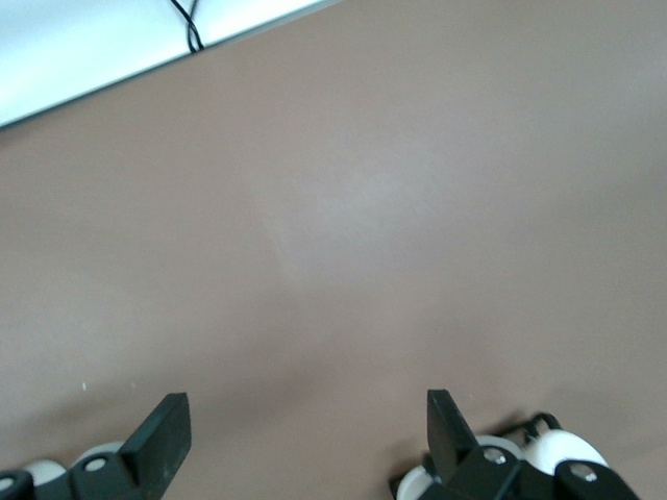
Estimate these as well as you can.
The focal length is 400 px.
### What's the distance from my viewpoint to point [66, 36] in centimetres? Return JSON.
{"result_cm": 54}

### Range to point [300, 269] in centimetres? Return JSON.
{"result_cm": 57}

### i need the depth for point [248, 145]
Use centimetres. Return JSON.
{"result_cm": 56}

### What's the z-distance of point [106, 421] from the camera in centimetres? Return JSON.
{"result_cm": 56}

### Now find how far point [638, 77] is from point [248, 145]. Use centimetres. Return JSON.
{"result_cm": 57}

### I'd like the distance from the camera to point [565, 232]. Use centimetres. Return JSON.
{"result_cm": 58}

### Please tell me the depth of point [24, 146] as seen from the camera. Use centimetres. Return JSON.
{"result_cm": 55}

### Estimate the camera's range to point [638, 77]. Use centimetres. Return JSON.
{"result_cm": 58}

